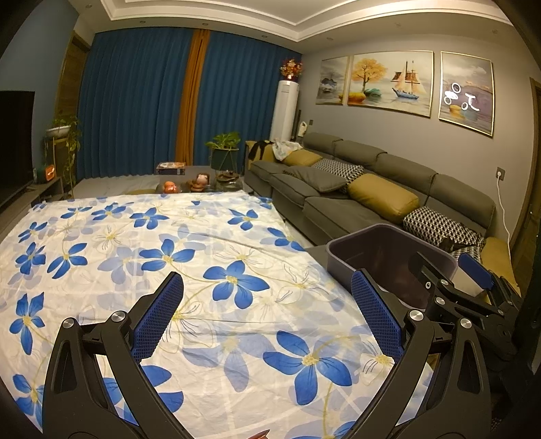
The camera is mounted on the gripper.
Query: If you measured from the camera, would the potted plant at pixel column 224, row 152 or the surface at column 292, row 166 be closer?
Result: The potted plant at pixel column 224, row 152
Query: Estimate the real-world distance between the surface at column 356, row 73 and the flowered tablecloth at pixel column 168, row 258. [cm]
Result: 287.9 cm
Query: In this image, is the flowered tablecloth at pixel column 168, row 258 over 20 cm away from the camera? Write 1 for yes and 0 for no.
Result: 1
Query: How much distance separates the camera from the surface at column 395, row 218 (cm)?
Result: 138.0 cm
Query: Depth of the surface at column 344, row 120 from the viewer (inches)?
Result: 94.2 in
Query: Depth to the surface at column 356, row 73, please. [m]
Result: 2.019 m
